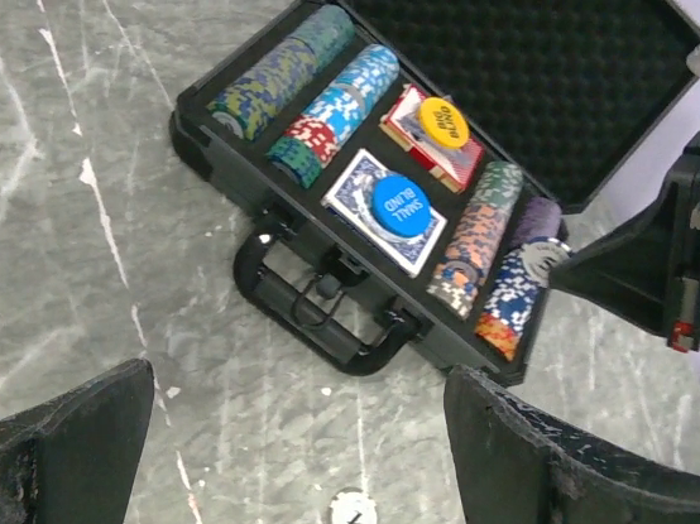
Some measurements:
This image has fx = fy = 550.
Operator: What width must the gripper clear to close on the blue button at <399, 202> (millimetres)?
Robot: 50 millimetres
Operator: Which one is more in the foreground, the blue button at <399, 202> or the case at <562, 75>?
Robot: The blue button
Operator: The blue button at <399, 202> and the case at <562, 75>: distance (millimetres)?
Robot: 260 millimetres
